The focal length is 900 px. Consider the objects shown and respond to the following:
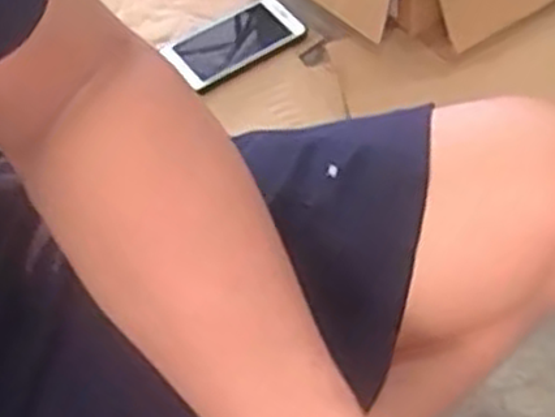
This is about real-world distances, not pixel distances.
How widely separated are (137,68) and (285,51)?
63.3 centimetres

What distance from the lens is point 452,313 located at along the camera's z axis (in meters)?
0.49

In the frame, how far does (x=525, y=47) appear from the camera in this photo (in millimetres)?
1013

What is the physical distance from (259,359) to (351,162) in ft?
0.47

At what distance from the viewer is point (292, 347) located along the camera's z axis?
376mm

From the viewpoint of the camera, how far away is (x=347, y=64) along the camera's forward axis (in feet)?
3.37

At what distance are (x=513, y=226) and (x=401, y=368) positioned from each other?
4.06 inches

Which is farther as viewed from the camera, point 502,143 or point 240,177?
point 502,143

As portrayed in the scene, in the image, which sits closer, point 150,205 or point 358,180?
point 150,205

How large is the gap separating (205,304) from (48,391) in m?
0.14

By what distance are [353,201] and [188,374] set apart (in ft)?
0.42

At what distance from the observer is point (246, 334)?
1.255 ft

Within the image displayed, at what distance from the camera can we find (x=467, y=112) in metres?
0.51

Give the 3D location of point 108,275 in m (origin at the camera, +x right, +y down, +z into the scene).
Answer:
(-0.076, 0.030, 0.421)

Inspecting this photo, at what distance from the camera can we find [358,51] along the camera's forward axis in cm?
102.7

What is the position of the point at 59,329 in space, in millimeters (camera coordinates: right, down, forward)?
(-114, 64, 495)

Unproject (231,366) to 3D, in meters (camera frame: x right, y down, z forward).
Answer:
(-0.019, 0.066, 0.382)

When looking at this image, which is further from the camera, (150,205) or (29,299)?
(29,299)

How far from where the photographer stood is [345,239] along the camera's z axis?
0.46 metres

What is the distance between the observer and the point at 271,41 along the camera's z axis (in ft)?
3.47

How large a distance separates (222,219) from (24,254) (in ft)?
0.48
